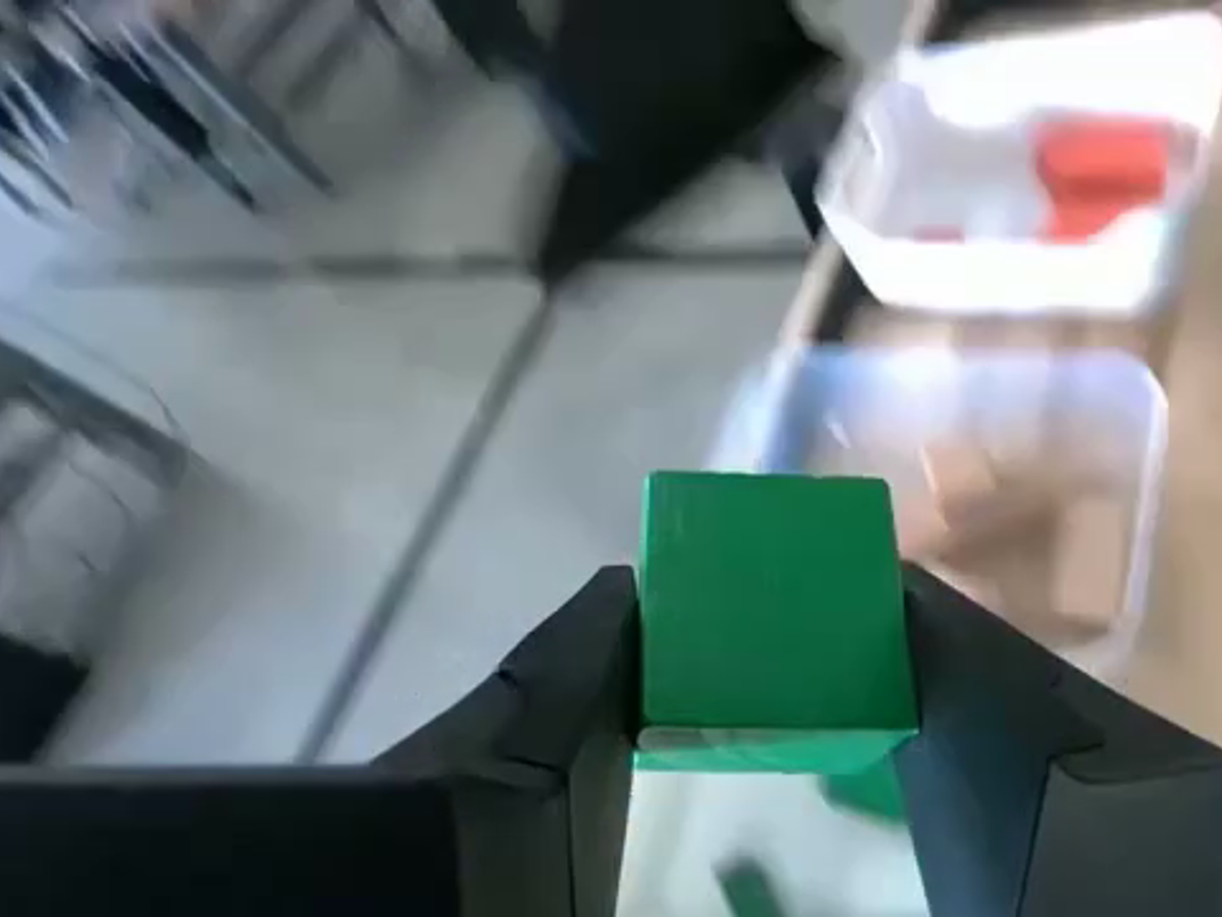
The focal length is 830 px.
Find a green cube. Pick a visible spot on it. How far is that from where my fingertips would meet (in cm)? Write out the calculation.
Where the fingertips would meet: at (761, 611), depth ≈ 11.0 cm
Green cube: at (772, 607), depth ≈ 9.2 cm
Ahead = object depth − fingertip depth = 9.2 − 11.0 = -1.8 cm
Right of the fingertips ≈ 0.0 cm
Down from the fingertips ≈ -0.3 cm
Distance = √(ahead² + right² + down²) = √((-1.8)² + 0.0² + (-0.3)²) = 1.8 cm
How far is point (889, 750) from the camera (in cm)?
9.4
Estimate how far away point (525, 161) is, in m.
2.863
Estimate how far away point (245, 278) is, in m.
3.391
